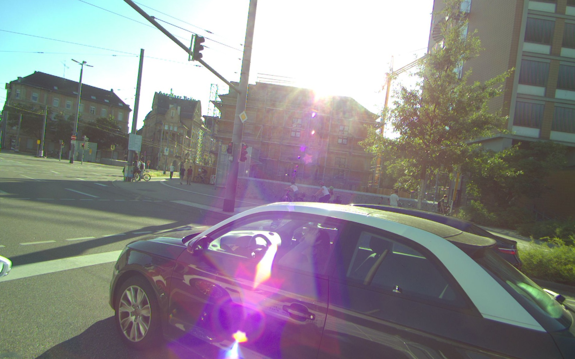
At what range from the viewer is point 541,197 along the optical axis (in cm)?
2214

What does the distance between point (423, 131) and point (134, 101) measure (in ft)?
75.4

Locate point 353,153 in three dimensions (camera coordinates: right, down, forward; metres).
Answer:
(8.15, -4.11, 37.01)

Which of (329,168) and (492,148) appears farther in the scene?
(329,168)

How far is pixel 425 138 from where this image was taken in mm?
9205

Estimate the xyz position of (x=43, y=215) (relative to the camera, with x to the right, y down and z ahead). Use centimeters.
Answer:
(-627, 68, 756)

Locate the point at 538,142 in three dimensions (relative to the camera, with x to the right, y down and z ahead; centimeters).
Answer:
(1949, -335, 2305)

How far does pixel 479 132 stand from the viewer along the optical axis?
27.2ft

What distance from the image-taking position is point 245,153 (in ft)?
44.7

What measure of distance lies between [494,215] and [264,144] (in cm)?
2556

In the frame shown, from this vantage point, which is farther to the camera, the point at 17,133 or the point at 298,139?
the point at 17,133

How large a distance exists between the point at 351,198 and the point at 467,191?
18664 mm

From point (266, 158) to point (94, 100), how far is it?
68001mm

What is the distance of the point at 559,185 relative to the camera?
24.3 metres

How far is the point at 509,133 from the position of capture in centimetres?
784

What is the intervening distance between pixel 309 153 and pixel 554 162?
2330 centimetres

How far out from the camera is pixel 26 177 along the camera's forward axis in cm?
1680

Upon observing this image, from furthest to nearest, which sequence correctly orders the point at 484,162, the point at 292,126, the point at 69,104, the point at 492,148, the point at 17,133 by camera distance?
the point at 69,104 > the point at 17,133 > the point at 292,126 > the point at 492,148 > the point at 484,162

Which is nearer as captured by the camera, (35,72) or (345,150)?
(345,150)

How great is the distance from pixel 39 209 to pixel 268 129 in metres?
31.0

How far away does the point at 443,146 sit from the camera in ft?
34.1

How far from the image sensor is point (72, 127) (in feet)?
251

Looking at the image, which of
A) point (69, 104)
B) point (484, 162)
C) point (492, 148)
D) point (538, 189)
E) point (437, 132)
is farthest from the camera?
point (69, 104)
